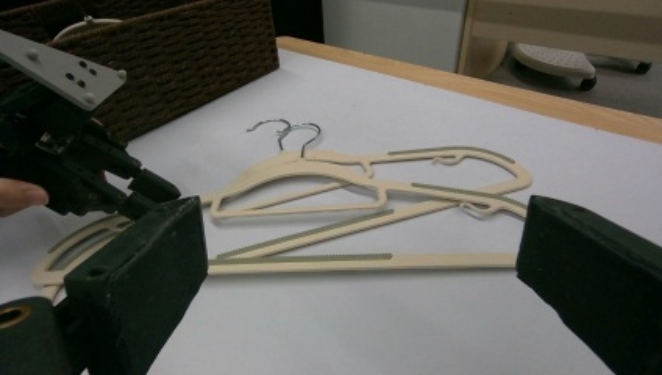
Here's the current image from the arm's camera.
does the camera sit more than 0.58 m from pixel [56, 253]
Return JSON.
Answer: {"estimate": false}
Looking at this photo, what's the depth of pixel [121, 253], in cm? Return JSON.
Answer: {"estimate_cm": 6.3}
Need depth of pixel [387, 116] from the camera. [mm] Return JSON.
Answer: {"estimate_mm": 405}
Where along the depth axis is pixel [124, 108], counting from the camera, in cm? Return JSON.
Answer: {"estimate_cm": 39.2}
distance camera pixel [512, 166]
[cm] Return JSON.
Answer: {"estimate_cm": 31.5}
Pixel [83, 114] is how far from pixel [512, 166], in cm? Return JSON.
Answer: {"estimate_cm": 35.8}
